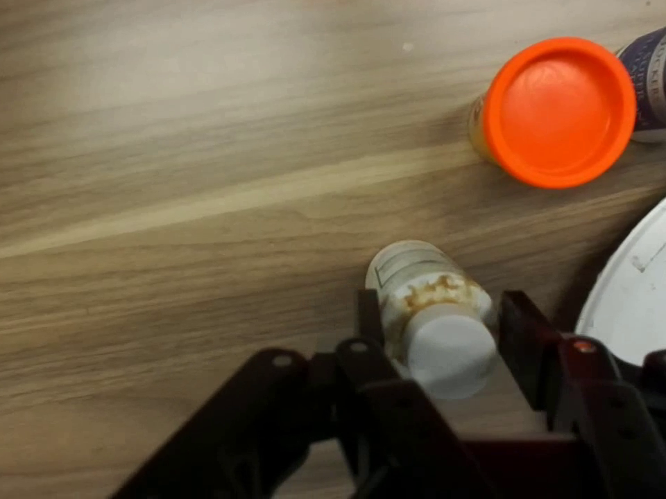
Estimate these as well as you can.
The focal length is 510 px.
### need width of the orange lid
roughly 5.2 centimetres

### Depth of the small white bottle @ (438, 312) from the viewer?
roughly 15.1 centimetres

